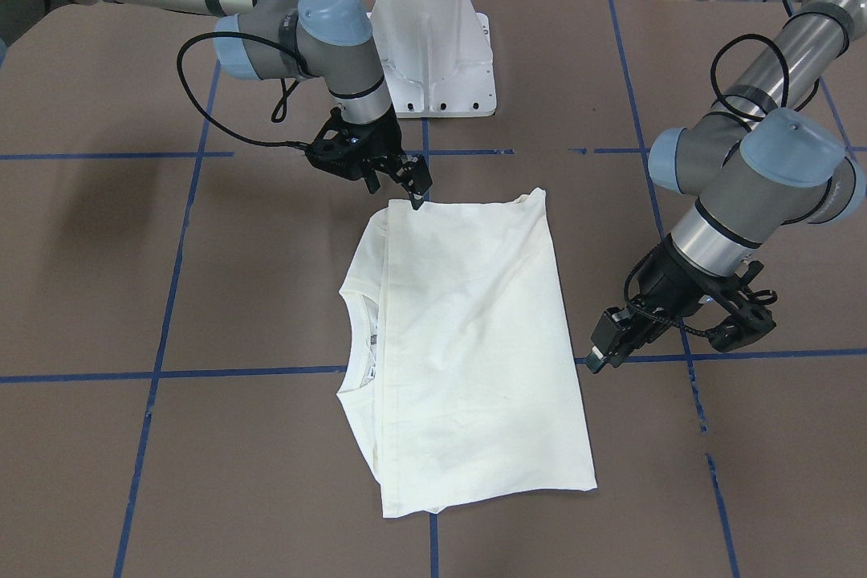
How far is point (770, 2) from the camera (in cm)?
120.2
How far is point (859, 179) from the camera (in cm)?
55.3
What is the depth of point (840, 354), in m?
0.876
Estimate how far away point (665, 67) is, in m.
1.120
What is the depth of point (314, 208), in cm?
93.9
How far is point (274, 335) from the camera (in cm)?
84.5
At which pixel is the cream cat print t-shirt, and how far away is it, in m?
(461, 381), 0.815 m
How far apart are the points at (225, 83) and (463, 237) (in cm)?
54.6
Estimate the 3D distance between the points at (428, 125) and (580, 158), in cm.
28.7
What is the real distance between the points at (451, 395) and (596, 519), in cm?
26.0
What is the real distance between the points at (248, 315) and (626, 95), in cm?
80.1
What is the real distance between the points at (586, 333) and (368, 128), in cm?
44.8
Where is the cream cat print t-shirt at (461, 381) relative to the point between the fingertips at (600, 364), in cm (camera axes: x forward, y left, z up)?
13.7, 17.0, -4.3
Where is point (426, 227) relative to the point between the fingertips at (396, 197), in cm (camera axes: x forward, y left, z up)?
2.7, -4.7, -4.6
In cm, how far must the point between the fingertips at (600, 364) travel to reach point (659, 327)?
9.1
